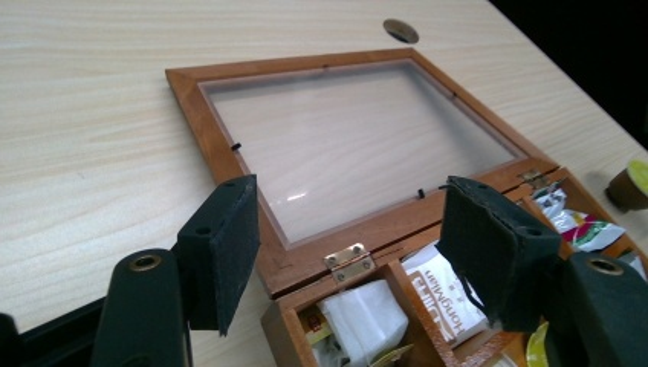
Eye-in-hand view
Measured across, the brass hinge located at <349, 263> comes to 0.015 meters.
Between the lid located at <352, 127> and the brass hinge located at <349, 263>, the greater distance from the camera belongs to the lid.
